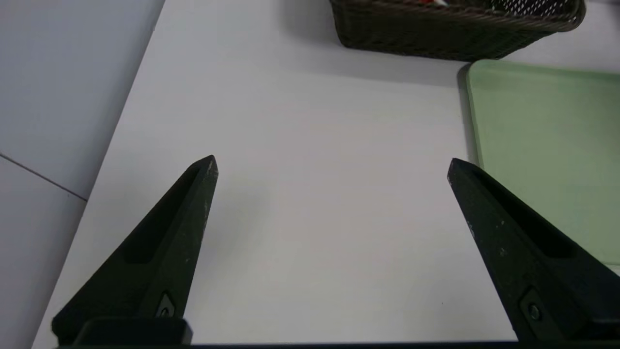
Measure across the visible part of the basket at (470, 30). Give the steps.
Physical size ≈ 25.5 cm
Opposite edges: (336, 30), (568, 30)
Size in the image = 568 - 336 = 232 px
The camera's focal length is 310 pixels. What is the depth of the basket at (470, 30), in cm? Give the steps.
Depth = focal length * physical size / size in the image = 310 * 25.5 / 232 = 34.1 cm
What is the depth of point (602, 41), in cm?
46.8
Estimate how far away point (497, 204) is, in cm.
9.5
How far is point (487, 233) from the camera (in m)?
0.098
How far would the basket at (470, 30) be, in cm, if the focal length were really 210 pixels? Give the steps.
Depth = focal length * physical size / size in the image = 210 * 25.5 / 232 = 23.1 cm
